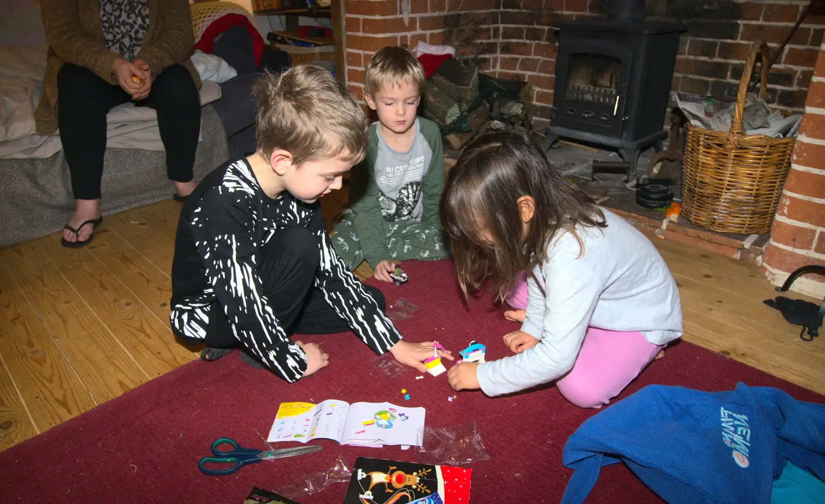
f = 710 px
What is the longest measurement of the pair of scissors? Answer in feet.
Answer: 0.7 ft
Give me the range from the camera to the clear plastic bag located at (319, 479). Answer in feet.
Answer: 4.1 ft
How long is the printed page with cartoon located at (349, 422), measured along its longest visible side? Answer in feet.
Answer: 0.9 ft
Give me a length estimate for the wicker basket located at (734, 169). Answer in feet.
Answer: 1.7 ft
